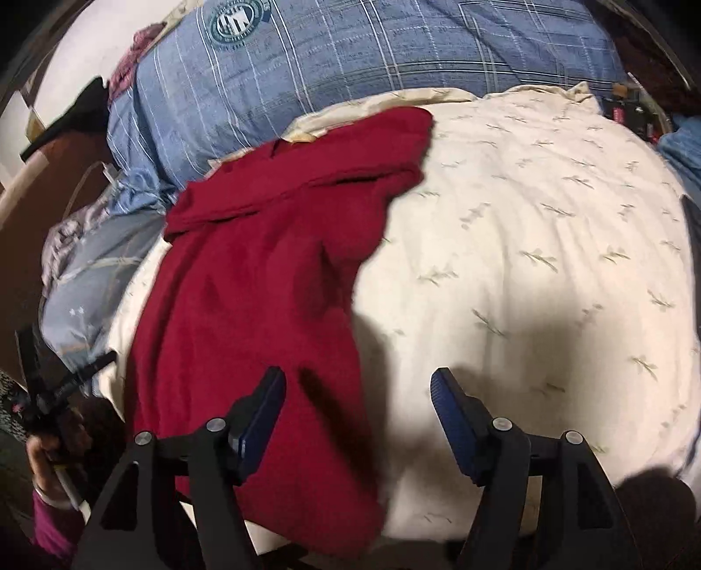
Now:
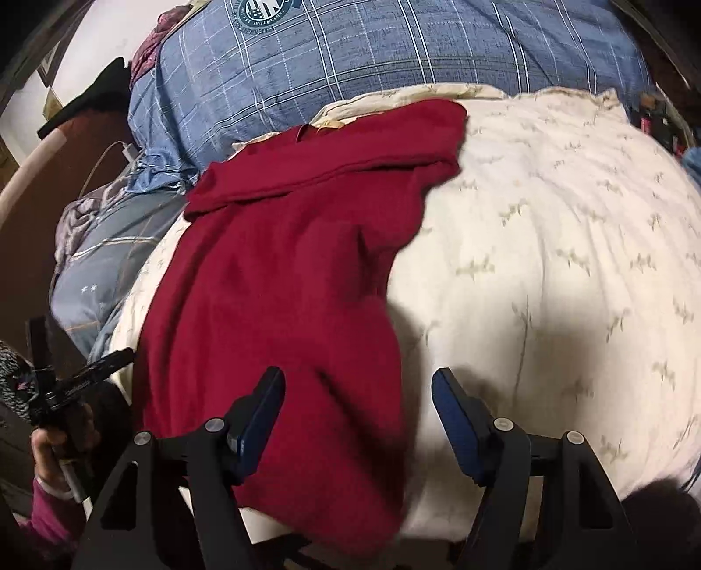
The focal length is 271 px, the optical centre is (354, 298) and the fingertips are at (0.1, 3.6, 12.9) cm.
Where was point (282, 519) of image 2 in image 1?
[267, 522]
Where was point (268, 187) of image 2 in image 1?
[242, 205]
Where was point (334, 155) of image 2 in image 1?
[305, 169]
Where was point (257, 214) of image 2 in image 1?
[231, 232]
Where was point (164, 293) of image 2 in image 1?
[149, 313]
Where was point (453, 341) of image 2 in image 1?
[416, 348]
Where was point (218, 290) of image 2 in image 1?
[198, 308]
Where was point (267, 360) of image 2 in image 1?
[244, 372]
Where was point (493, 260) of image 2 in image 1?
[454, 265]
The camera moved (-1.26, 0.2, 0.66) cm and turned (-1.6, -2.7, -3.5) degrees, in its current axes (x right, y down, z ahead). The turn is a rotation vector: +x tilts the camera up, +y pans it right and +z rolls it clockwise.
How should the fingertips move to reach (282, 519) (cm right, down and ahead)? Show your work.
Match in image 1: (267, 522)
Lens distortion: too large to triangulate
Depth ≈ 9.8 cm
Right of the camera ≈ -3.6 cm
Down from the camera ≈ 11.1 cm
Offset = (right, down, depth) - fingertips = (-3.6, 11.1, 9.8) - (0.1, 3.6, 12.9) = (-3.7, 7.5, -3.1) cm
Between the fingers? no
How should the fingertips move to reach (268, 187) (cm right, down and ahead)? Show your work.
Match in image 1: (242, 205)
Lens distortion: too large to triangulate
Depth ≈ 25.8 cm
Right of the camera ≈ -9.0 cm
Down from the camera ≈ -11.7 cm
Offset = (right, down, depth) - fingertips = (-9.0, -11.7, 25.8) - (0.1, 3.6, 12.9) = (-9.1, -15.3, 12.9) cm
Between the fingers? no
